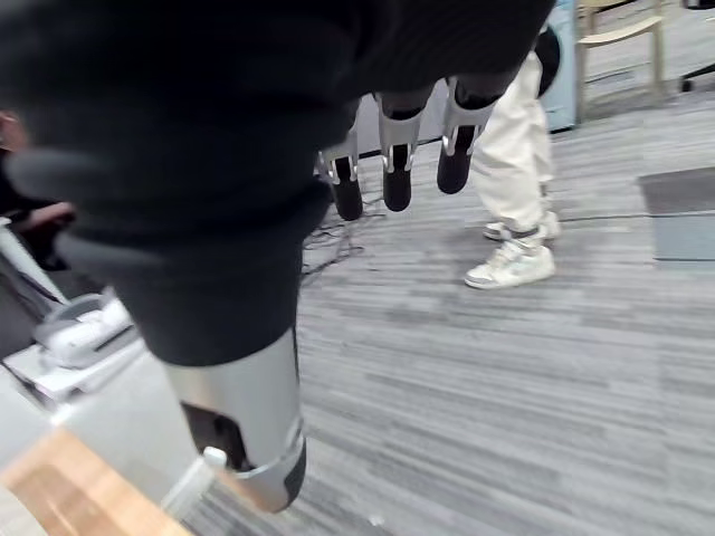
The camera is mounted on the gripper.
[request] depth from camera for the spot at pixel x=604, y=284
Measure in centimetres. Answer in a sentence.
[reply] Seen from the camera, the spot at pixel x=604, y=284 lies at a depth of 105.9 centimetres.
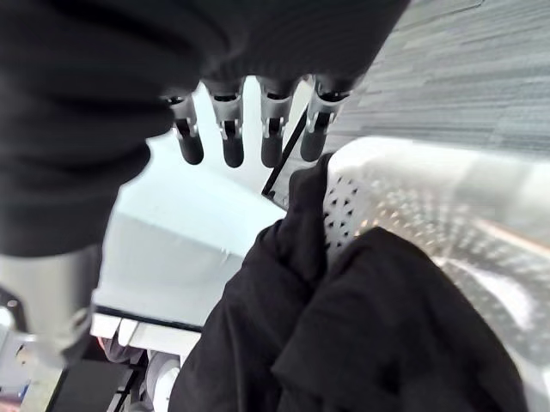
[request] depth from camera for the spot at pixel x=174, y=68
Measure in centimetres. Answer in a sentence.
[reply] Seen from the camera, the spot at pixel x=174, y=68 lies at a depth of 5.6 centimetres.
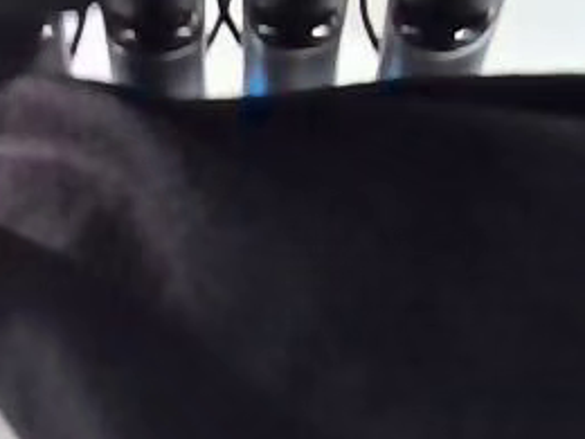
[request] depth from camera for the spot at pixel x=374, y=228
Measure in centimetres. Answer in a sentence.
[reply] Seen from the camera, the spot at pixel x=374, y=228 lies at a depth of 7.9 centimetres.
